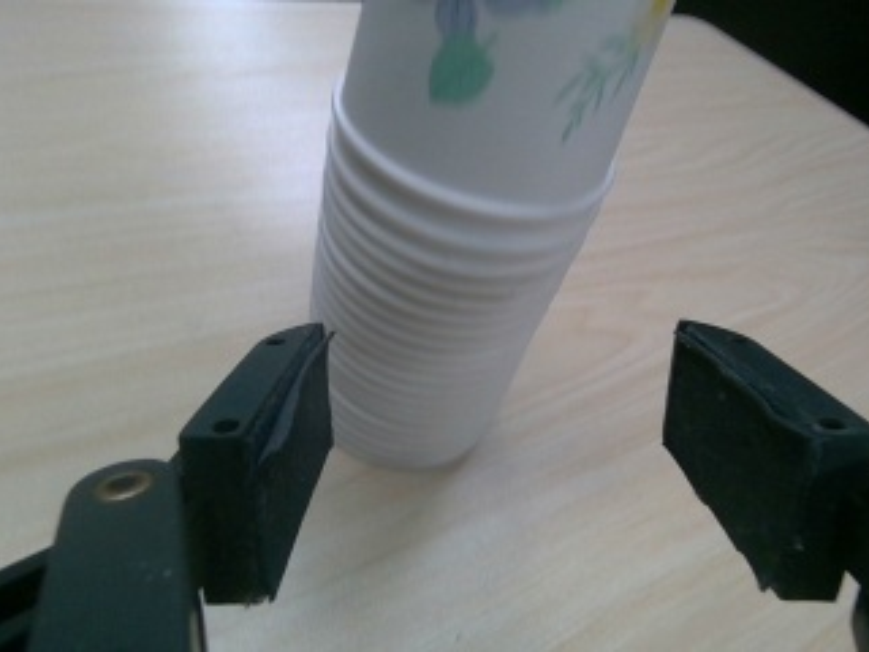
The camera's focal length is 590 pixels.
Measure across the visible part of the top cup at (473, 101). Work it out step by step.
Real size ≈ 6.4 cm
Edge pixels: (343, 101), (634, 101)
Size in the image = 634 - 343 = 291 px
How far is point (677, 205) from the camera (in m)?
0.368
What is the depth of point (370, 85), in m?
0.124
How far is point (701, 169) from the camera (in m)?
0.411
